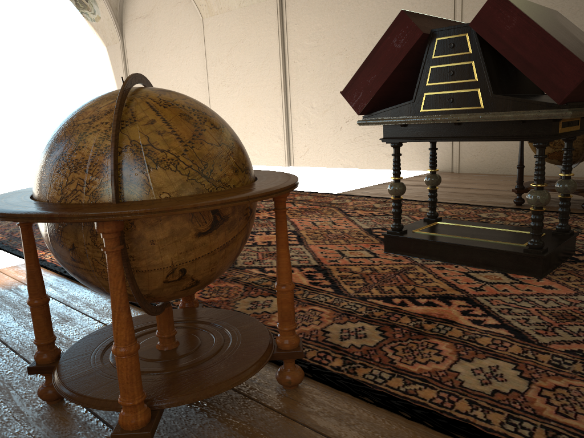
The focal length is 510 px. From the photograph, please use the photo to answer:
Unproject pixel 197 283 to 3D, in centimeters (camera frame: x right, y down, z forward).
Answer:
(-38, 22, 202)

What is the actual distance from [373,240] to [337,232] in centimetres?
51

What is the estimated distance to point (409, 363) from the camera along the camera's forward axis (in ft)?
8.16

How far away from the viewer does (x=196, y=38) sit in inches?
595

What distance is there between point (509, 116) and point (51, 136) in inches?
111

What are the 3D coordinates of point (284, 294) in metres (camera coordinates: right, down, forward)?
(-0.03, 0.29, 2.25)

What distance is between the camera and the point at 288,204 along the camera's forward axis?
7.30m

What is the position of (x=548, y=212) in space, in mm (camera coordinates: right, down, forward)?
(2945, -191, 5796)

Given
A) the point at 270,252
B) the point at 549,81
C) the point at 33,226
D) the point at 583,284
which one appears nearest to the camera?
the point at 549,81

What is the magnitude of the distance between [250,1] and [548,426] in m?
13.2

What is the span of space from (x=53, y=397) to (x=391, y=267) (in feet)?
8.59

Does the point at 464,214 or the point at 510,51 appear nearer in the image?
the point at 510,51

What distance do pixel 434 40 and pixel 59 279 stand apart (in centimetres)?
357

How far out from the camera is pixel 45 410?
2.29 meters

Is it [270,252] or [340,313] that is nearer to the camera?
[340,313]

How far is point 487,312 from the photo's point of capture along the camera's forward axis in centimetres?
305

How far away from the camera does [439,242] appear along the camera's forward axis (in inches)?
161

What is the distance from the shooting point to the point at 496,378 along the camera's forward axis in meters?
2.30

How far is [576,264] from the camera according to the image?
12.7ft

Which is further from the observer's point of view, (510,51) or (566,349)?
(510,51)

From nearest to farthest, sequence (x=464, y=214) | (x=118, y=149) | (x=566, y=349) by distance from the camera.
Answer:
(x=118, y=149) → (x=566, y=349) → (x=464, y=214)

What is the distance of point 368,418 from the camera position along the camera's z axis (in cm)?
210

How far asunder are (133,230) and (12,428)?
115 centimetres
